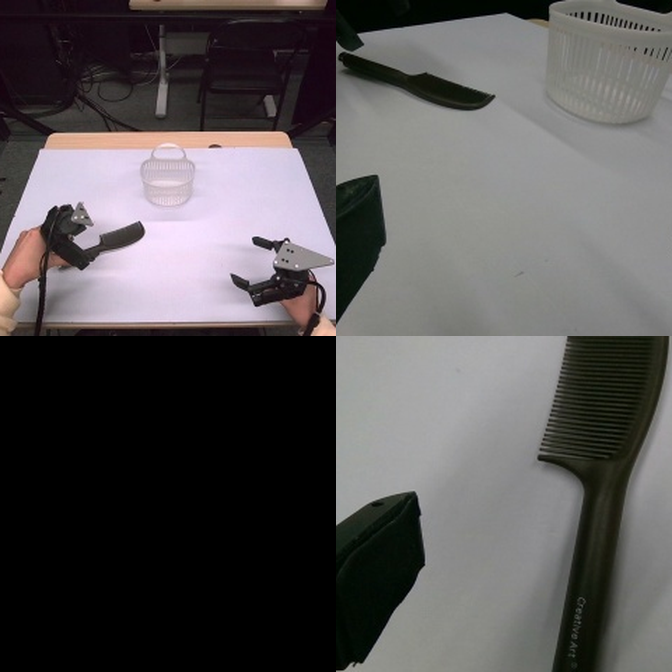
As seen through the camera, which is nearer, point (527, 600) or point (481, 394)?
point (527, 600)

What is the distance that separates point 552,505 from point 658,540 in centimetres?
5.4

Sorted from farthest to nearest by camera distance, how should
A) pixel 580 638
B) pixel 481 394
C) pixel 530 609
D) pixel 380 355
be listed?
pixel 380 355 → pixel 481 394 → pixel 530 609 → pixel 580 638

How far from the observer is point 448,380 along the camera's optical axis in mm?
182

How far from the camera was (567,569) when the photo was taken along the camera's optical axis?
150mm

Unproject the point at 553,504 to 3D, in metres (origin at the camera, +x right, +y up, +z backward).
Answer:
(0.025, 0.000, -0.156)

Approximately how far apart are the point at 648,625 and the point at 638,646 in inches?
0.43

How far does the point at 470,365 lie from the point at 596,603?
0.143m

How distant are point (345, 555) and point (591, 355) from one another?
145mm

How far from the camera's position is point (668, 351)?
14.6cm

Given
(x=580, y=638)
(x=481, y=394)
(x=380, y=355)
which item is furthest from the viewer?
(x=380, y=355)

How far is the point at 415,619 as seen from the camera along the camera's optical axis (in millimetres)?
172

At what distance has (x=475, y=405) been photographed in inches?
6.89

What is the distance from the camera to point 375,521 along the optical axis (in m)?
0.079

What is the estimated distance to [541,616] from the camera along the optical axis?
0.152 m

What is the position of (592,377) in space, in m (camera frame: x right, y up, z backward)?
(0.045, 0.065, -0.153)

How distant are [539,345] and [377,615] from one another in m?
0.152

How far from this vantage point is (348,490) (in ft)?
0.634

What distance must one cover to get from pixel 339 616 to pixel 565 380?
14.3 centimetres

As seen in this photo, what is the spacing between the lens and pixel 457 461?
0.175m

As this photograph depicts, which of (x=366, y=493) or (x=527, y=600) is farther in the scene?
(x=366, y=493)

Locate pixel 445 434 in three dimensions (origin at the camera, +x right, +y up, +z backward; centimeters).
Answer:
(-3.1, 3.8, -17.9)

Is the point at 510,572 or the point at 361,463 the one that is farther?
the point at 361,463
